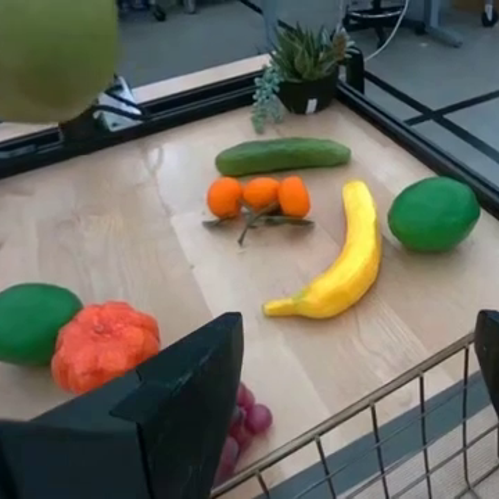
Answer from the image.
The width across the green fruit seen at [434, 208] works out to 7.6 cm.
The range from the camera to the green fruit seen at [434, 208] is 39.5 cm.
